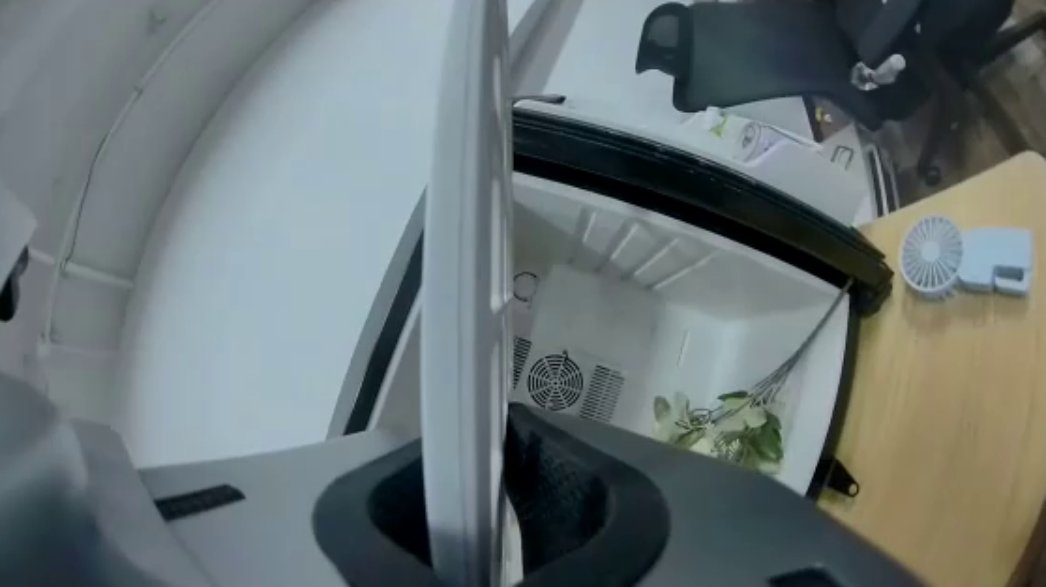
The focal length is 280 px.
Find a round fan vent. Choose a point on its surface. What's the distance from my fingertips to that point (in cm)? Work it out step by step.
Where the fingertips would meet: pixel (485, 406), depth ≈ 10.7 cm
Round fan vent: pixel (557, 381), depth ≈ 39.6 cm
Ahead = object depth − fingertip depth = 39.6 − 10.7 = 28.9 cm
Right of the fingertips ≈ 8.7 cm
Down from the fingertips ≈ 10.7 cm
Straight-line distance = √(ahead² + right² + down²) = √(28.9² + 8.7² + 10.7²) = 32.0 cm
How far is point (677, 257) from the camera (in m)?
0.28
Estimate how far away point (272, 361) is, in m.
0.67
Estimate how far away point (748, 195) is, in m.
0.19
